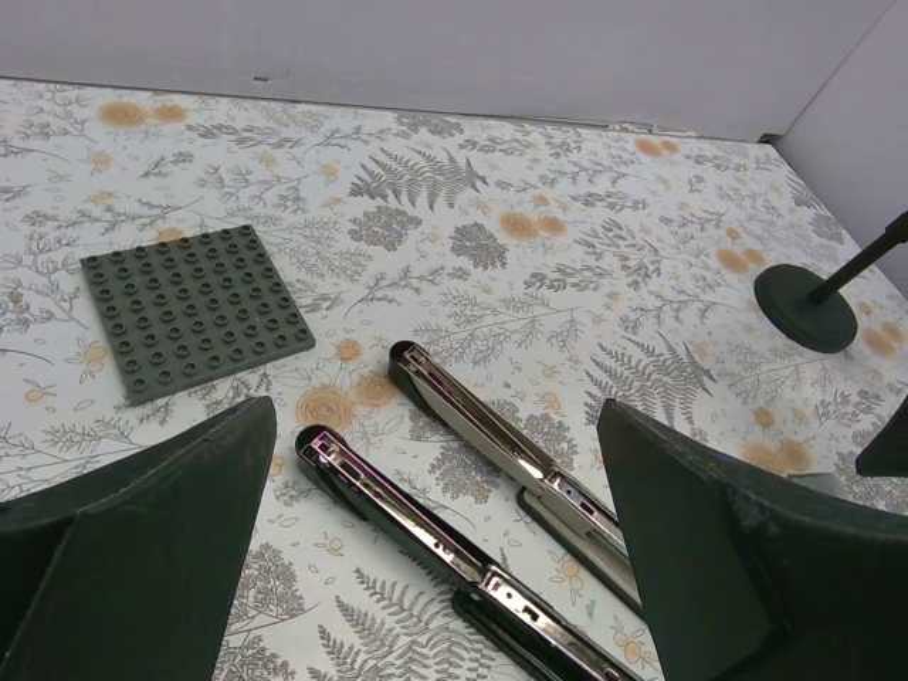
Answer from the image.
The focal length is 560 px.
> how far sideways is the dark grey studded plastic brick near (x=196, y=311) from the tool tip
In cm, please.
Left 17.5 cm.
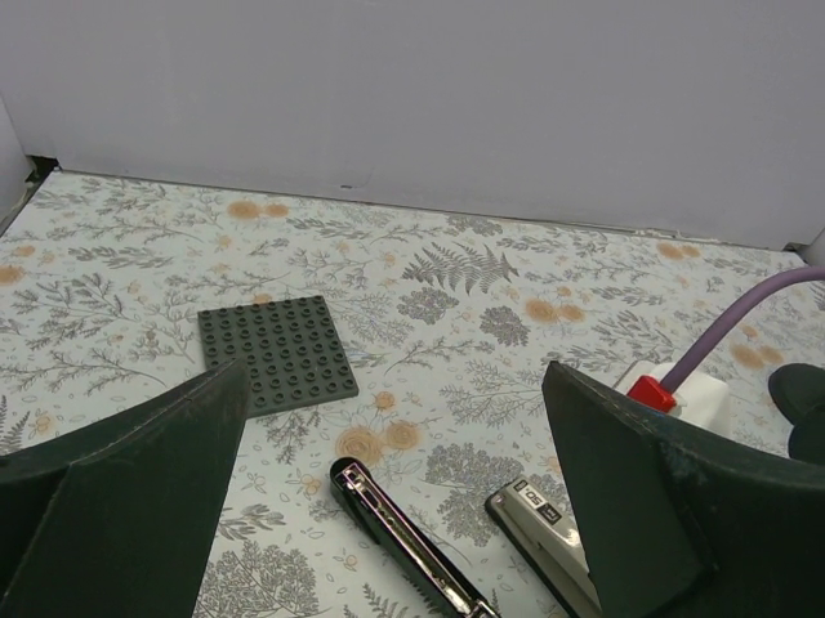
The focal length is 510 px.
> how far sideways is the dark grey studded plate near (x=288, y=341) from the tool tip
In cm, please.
Left 11.0 cm.
